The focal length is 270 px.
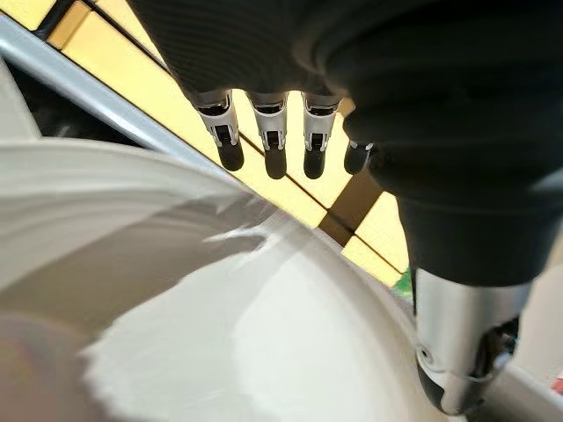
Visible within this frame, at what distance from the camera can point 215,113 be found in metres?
0.134

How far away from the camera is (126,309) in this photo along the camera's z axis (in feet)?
0.422

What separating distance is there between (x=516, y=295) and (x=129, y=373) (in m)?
0.139

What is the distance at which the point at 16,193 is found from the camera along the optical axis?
125mm

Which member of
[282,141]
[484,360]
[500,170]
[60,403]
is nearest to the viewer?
[500,170]

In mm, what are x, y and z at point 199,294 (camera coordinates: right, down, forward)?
(-45, 34, 140)

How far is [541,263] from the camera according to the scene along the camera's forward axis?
6.1cm

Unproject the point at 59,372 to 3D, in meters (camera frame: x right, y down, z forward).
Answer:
(-0.092, 0.059, 0.111)

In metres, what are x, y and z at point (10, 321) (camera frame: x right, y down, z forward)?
(-0.109, 0.038, 0.108)

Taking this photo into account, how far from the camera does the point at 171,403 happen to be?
0.371 ft

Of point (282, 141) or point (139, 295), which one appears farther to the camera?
point (282, 141)

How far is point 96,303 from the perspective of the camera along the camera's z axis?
125 millimetres

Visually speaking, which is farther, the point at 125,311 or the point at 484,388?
the point at 125,311

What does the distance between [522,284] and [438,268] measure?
0.017 metres

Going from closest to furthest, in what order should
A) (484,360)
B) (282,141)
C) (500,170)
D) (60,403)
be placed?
(500,170) → (484,360) → (60,403) → (282,141)

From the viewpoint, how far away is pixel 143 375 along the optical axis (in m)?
0.118

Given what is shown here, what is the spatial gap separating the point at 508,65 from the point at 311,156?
157mm

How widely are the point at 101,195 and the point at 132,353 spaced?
0.079 meters

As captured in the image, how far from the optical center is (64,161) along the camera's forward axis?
139 mm

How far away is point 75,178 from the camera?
0.454 feet

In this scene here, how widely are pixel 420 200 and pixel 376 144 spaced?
0.063ft

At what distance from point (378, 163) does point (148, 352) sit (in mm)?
121

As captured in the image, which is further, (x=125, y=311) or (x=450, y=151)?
(x=125, y=311)
